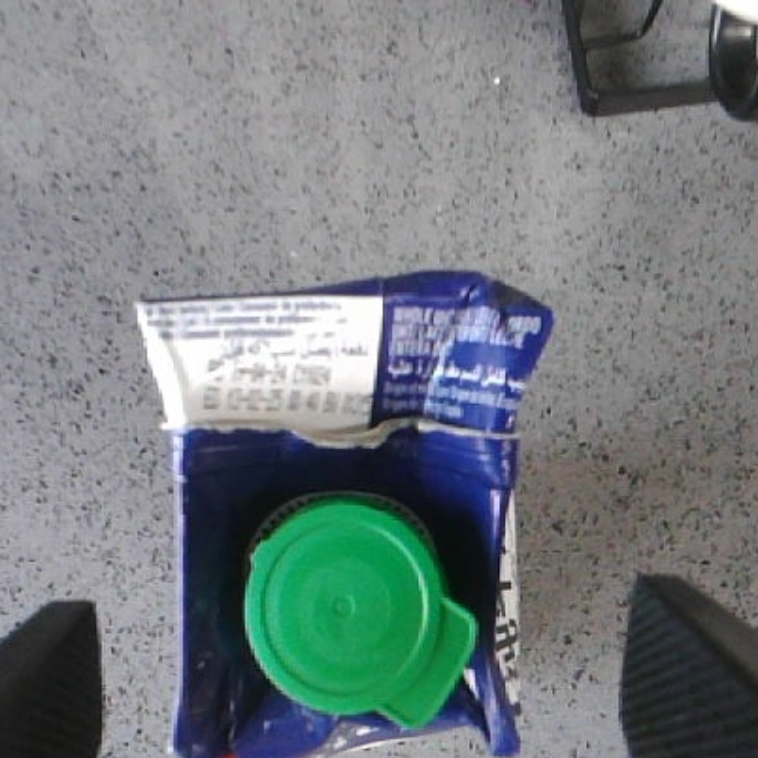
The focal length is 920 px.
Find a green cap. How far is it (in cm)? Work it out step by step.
Position in the image: (346, 608)
Edges: (244, 589), (477, 624)
Span in the image = √((477 − 244)² + (624 − 589)²) = 236 px
Physical span ≈ 3.6 cm
Distance from the camera = focal length × physical span / span in the image = 920 × 3.6 / 236 = 14.0 cm
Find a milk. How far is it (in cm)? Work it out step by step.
Position in the image: (353, 404)
Edges: (342, 286), (378, 741)
Span in the image = √((378 − 342)² + (741 − 286)²) = 456 px
Physical span ≈ 7.7 cm
Distance from the camera = focal length × physical span / span in the image = 920 × 7.7 / 456 = 15.5 cm
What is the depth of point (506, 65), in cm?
38.2
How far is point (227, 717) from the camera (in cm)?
15.1
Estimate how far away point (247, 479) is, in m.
0.146
